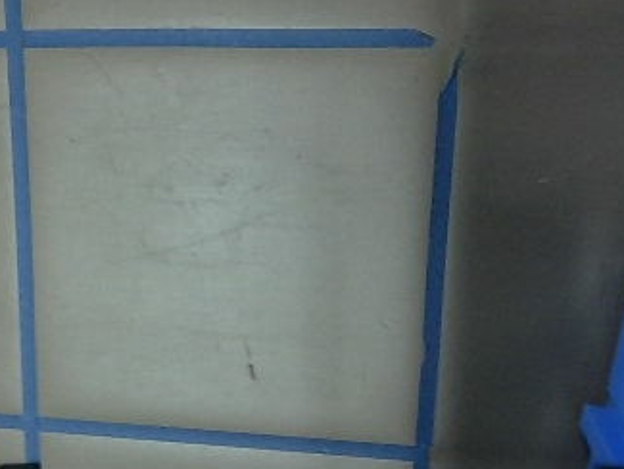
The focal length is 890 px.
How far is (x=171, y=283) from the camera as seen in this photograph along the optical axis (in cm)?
52.3

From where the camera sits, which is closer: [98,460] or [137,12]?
[137,12]

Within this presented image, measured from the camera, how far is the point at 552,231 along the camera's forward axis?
1.627ft

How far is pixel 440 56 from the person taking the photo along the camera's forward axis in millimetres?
477

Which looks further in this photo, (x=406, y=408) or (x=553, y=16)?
(x=406, y=408)

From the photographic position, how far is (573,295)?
50.4 centimetres

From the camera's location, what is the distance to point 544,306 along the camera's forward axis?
507 mm

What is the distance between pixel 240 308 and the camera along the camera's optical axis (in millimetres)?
523

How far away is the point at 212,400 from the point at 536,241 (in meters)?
0.211

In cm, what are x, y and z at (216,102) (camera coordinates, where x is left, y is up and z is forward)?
(5.4, 7.4, 49.3)

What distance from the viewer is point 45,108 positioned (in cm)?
50.2

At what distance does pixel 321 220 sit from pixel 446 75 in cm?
10.4

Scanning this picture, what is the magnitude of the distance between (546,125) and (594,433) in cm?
16.6

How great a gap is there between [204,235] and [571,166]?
0.672 ft

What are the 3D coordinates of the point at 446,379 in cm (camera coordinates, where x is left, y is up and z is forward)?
(-7.6, -8.3, 52.4)

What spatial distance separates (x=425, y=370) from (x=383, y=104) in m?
0.155

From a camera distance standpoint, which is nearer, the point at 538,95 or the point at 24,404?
the point at 538,95

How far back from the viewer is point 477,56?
1.560 ft

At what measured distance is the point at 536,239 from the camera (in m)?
0.498

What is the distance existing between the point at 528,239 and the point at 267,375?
0.169 metres

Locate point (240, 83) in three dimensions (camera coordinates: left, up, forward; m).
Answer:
(0.039, 0.084, 0.489)
